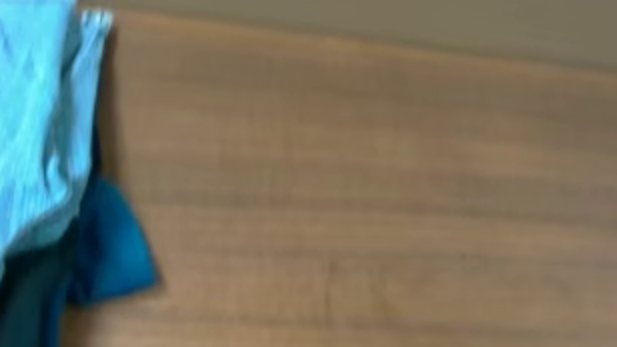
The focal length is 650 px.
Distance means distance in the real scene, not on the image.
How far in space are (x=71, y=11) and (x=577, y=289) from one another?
0.438 m

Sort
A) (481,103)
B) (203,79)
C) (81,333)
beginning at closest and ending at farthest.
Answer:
1. (81,333)
2. (203,79)
3. (481,103)

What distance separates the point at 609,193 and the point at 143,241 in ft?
1.223

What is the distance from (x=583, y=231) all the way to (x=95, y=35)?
16.30 inches

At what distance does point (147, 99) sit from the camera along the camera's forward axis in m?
0.519

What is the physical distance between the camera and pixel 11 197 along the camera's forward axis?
1.073 ft

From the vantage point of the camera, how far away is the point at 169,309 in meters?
0.381

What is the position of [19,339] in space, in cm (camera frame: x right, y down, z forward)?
(-13.4, 7.7, 30.5)

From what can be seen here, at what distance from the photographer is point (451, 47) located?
25.54 inches

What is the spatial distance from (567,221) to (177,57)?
13.76 inches

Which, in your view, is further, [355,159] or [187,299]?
[355,159]

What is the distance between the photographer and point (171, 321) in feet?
1.231

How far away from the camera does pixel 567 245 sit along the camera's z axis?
0.474 m

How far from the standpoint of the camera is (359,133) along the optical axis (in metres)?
0.531

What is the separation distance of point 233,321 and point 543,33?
0.442 m

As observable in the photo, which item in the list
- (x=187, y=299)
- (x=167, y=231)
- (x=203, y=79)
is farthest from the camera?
(x=203, y=79)

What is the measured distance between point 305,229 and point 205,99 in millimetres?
154

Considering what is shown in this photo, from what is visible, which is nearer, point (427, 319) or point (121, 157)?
point (427, 319)

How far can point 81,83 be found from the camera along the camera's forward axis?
45.7cm

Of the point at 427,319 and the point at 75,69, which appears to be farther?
the point at 75,69

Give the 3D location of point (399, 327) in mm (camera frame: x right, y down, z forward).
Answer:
(56, 94, 397)

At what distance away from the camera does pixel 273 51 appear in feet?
1.959

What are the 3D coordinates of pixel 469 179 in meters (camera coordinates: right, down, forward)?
(0.127, 0.005, 0.511)
